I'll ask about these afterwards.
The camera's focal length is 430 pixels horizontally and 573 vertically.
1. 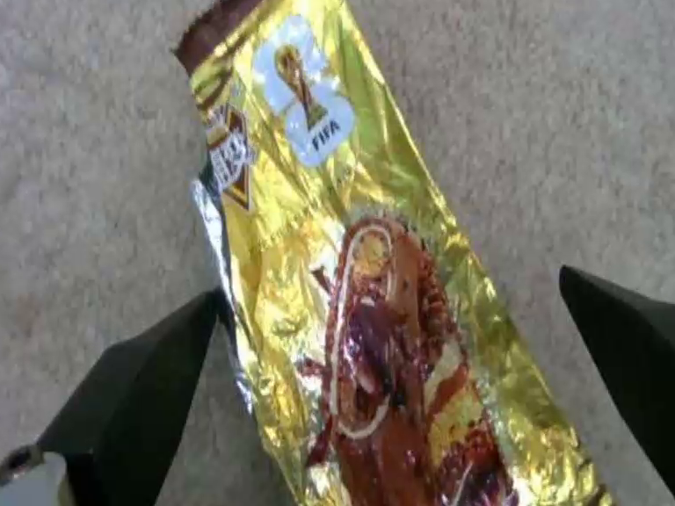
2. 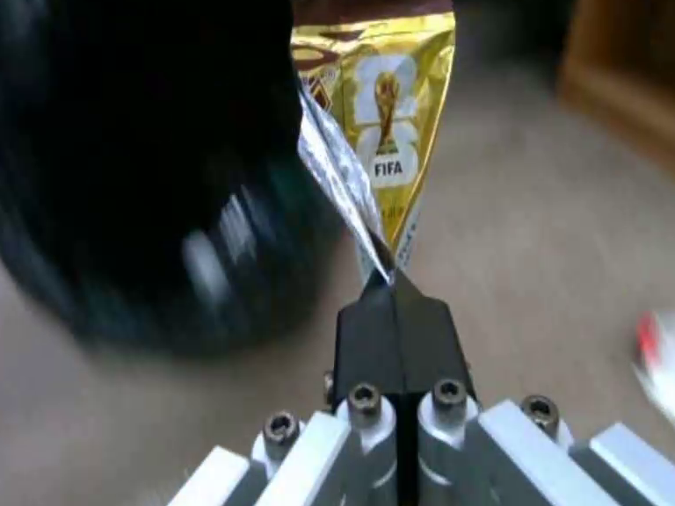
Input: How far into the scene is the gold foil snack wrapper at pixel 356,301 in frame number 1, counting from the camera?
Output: That's 119 millimetres.
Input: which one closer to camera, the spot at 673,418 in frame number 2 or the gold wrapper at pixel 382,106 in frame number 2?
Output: The gold wrapper at pixel 382,106 in frame number 2 is closer to the camera.
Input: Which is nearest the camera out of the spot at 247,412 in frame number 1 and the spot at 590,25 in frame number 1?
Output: Going with the spot at 247,412 in frame number 1.
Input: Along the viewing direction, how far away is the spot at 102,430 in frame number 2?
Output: Roughly 469 millimetres from the viewpoint.
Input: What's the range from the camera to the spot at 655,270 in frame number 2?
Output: Depth: 660 millimetres.
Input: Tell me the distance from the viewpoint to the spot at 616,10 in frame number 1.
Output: Looks like 161 millimetres.
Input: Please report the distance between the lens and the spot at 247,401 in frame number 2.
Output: Looks like 498 millimetres.
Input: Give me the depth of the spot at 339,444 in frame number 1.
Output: The spot at 339,444 in frame number 1 sits about 116 millimetres away.
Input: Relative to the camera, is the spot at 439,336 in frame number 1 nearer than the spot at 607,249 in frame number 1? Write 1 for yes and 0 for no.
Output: 1
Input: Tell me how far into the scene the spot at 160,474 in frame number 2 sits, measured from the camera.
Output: Its depth is about 441 millimetres.
